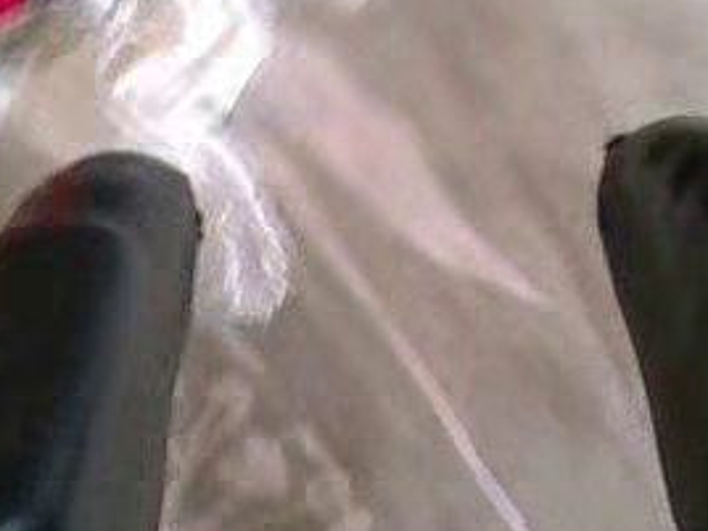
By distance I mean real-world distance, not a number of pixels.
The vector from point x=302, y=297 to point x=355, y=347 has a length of 1.1 centimeters.
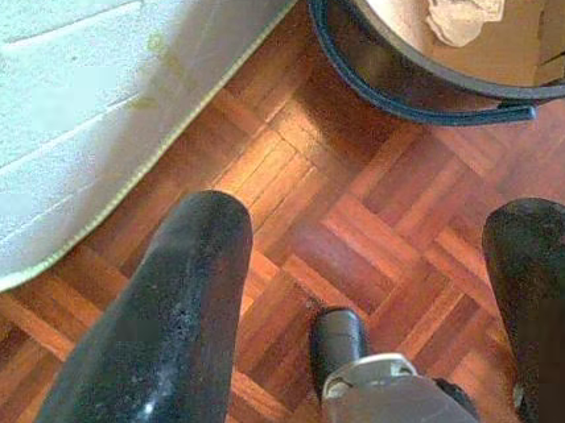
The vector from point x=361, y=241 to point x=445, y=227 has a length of 10.6 centimeters.
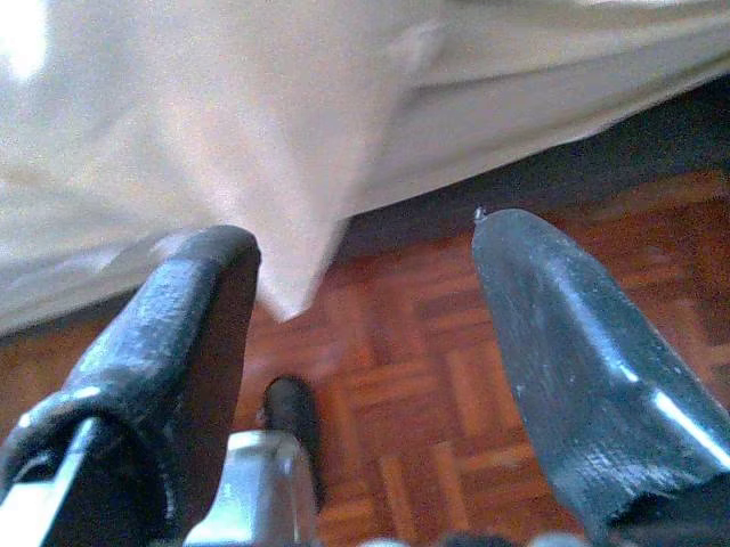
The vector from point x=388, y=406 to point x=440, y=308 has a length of 16.6 centimeters.
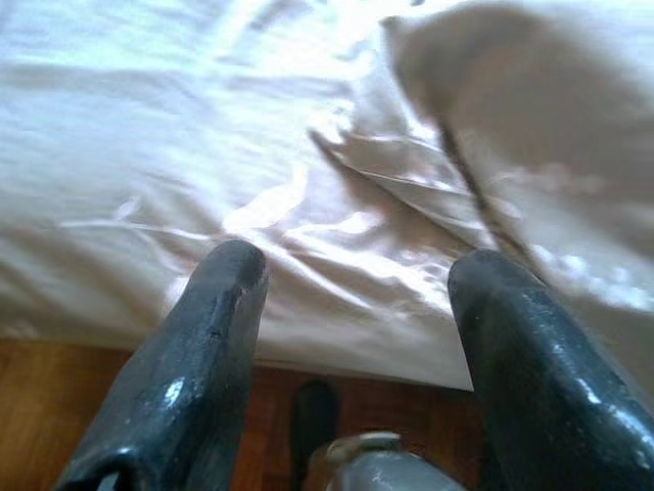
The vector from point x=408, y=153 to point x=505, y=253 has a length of 8.1 centimeters.
